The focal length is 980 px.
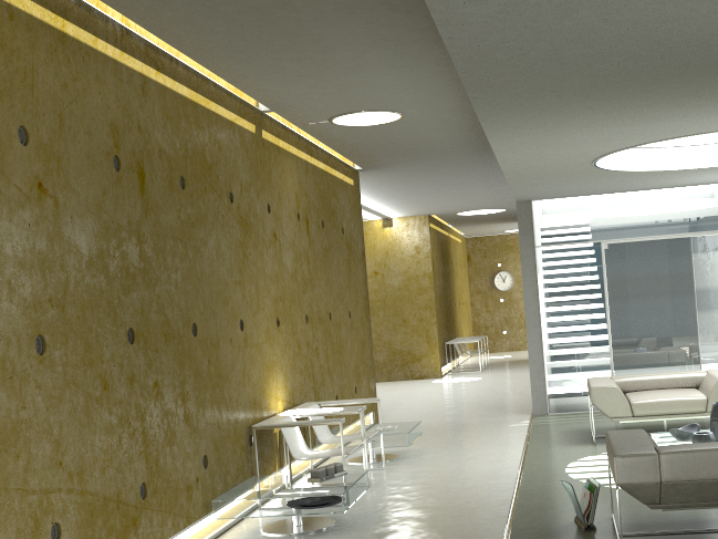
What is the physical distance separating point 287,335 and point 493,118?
3.26m

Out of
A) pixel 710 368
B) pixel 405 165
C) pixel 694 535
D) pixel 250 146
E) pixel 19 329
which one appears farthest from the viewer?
pixel 405 165

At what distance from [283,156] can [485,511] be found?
409 centimetres

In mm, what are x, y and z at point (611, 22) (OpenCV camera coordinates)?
(1142, -1116, 4419)

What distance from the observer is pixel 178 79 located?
6.90 m

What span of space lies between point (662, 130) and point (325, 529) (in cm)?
394

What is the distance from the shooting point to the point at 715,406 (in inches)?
304

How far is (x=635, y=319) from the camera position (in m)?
11.9

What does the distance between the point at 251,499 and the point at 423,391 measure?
1060 centimetres

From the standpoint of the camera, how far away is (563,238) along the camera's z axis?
479 inches

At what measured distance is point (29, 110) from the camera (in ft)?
16.1

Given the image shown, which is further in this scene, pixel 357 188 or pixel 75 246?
pixel 357 188

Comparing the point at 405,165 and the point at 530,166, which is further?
the point at 405,165

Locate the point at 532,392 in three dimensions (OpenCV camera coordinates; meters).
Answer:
(2.19, 1.55, 12.19)

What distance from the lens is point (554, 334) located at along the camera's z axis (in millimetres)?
12157

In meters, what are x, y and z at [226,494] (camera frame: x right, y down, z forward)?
(-0.91, 1.55, 6.80)

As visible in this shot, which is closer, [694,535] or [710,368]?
[694,535]

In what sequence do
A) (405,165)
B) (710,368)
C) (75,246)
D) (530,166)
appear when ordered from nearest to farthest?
(75,246), (530,166), (710,368), (405,165)

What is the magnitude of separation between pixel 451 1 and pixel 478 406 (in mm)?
10280

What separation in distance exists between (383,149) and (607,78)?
587 cm

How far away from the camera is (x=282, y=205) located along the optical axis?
30.2 ft

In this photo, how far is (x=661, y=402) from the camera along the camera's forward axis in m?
9.23

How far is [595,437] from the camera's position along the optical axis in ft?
32.3
